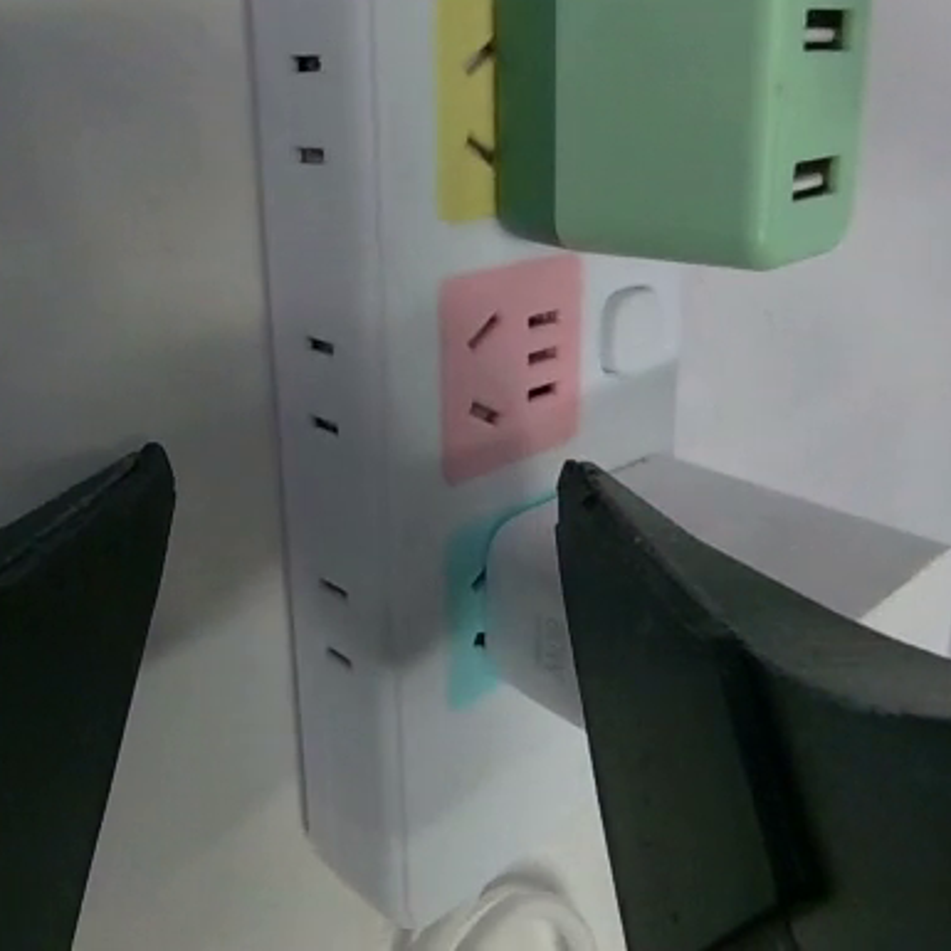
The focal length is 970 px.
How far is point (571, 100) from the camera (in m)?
0.14
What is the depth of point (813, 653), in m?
0.08
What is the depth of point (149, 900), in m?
0.17
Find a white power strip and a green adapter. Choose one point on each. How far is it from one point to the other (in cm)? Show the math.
White power strip: at (438, 776), depth ≈ 16.9 cm
Green adapter: at (680, 85), depth ≈ 12.6 cm
Gap in the image plane ≈ 11.3 cm
Depth gap = 16.9 - 12.6 = 4.3 cm
Distance = sqrt(gap in the image plane^2 + depth gap^2) = sqrt(11.3^2 + 4.3^2) = 12.1 cm
